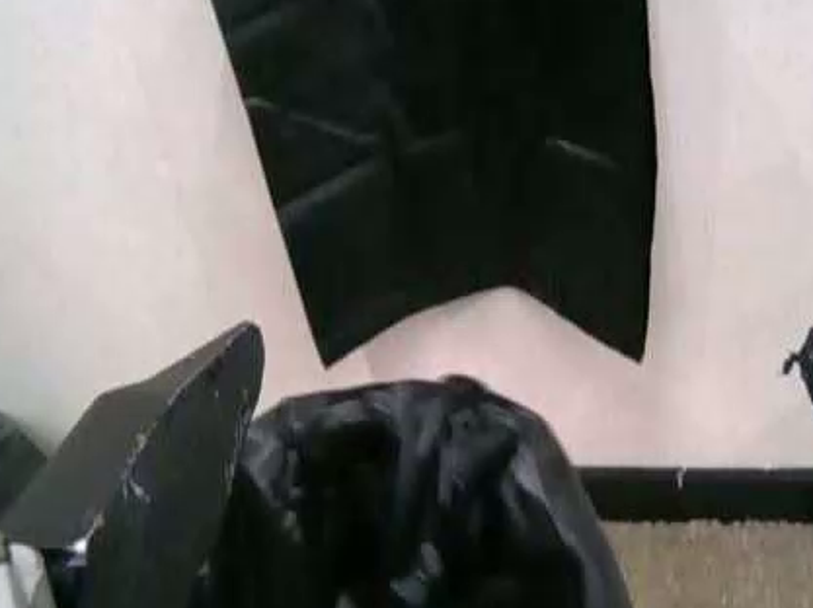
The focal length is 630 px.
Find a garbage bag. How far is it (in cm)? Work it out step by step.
Pixel: (431, 20)
Opposite edges: (246, 111), (651, 106)
Span in pixels = √((651 − 246)² + (111 − 106)²) = 405 px
True span ≈ 26.2 cm
Depth = focal length × true span / span in pixels = 630 × 26.2 / 405 = 40.8 cm
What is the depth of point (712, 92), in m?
0.438
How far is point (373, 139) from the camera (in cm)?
45.8
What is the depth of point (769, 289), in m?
0.496
